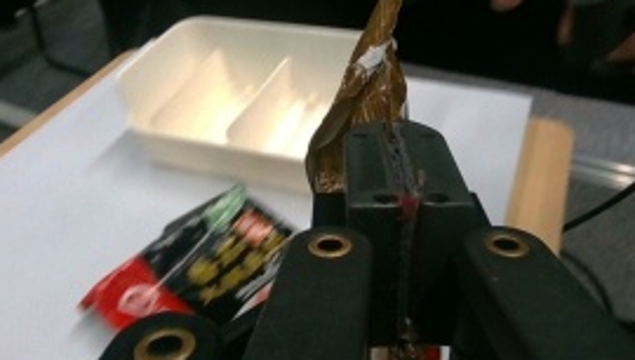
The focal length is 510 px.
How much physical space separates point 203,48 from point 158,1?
3.702ft

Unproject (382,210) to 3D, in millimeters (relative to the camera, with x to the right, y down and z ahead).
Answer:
(10, 5, 80)

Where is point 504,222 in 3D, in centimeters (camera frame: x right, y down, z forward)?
(16.0, 3.6, 43.2)

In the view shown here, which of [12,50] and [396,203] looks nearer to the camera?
[396,203]

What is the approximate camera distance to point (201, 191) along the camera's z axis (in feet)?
1.569

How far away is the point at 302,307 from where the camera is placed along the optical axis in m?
0.061

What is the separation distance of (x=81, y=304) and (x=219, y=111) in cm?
25.1

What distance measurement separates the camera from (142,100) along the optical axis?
1.609 ft

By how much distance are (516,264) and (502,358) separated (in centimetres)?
1.3

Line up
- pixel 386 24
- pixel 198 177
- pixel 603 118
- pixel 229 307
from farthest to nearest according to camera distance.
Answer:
pixel 603 118, pixel 198 177, pixel 229 307, pixel 386 24

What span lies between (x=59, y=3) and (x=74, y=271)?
2.333 meters

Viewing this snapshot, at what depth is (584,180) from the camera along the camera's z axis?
1.259 meters

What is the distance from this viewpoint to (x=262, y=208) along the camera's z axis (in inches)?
16.54

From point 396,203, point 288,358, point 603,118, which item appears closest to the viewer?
point 288,358

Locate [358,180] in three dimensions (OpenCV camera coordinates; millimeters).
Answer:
(7, 0, 88)

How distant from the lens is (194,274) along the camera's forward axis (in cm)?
39.3

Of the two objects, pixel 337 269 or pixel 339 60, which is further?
pixel 339 60

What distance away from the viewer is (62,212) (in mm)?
478

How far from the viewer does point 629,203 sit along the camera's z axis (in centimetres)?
119.5

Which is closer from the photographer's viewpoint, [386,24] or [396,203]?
[396,203]

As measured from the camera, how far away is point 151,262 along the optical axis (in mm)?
392

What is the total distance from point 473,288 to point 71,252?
0.438 meters

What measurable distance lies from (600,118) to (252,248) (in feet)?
4.413
